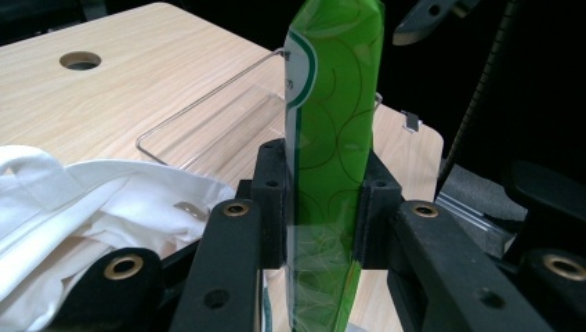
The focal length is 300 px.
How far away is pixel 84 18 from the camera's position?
98.4 cm

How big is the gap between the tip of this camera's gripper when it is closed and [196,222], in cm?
13.4

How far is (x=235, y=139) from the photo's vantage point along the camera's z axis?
1.257 feet

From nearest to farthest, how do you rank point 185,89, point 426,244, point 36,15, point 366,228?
point 426,244 < point 366,228 < point 185,89 < point 36,15

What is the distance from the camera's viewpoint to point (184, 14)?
57.9 centimetres

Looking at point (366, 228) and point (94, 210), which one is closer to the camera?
point (366, 228)

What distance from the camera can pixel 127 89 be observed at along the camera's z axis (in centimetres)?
40.0

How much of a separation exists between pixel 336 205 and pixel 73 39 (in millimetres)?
534

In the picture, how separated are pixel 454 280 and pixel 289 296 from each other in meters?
0.066

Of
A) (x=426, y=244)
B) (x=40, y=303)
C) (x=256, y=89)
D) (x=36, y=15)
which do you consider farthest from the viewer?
(x=36, y=15)

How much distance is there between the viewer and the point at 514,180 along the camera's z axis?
382 millimetres

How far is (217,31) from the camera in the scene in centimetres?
56.4

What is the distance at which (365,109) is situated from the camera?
75 mm

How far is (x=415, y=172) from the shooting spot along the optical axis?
420mm

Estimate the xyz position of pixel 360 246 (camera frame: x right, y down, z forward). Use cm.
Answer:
(2.1, 2.5, 9.0)

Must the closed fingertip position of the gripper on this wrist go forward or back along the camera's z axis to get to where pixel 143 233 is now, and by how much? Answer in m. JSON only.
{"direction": "forward", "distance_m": 0.114}

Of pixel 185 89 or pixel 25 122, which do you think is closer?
pixel 25 122

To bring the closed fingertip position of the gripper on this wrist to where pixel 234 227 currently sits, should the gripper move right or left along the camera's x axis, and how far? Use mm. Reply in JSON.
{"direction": "left", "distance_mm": 24}

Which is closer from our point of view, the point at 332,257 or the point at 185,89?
the point at 332,257

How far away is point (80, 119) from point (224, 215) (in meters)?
0.363

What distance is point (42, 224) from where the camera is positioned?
0.194 meters

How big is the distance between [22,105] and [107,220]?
230 millimetres

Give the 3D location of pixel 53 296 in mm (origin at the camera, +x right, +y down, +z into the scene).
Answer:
(-166, 91, 206)

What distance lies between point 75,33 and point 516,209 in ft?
5.286

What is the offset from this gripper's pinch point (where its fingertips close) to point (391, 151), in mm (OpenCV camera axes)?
(137, -27, 328)

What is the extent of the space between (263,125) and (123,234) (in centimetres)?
22.9

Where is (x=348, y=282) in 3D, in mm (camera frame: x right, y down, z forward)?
(19, 39, 100)
